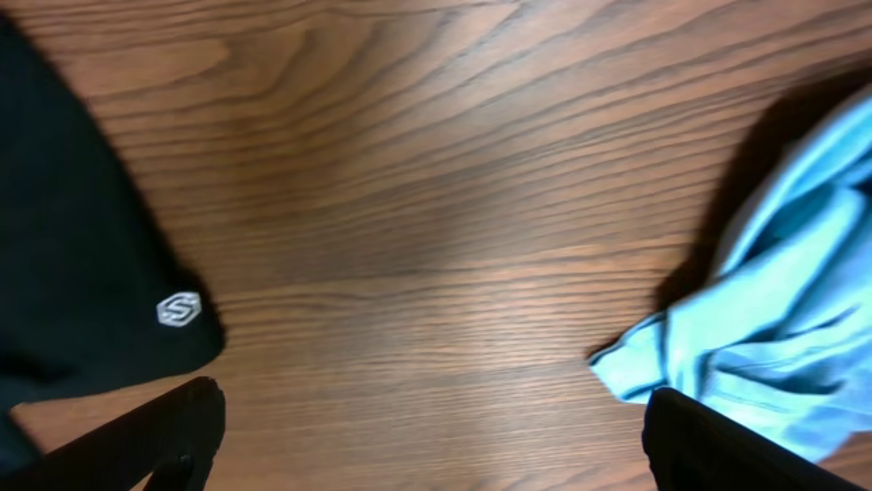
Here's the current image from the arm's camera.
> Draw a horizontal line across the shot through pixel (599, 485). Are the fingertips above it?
yes
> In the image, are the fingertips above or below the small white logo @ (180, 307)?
below
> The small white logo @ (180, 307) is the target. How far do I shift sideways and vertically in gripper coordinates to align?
131 mm left; 55 mm down
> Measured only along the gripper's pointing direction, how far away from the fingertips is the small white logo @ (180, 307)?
approx. 117 mm
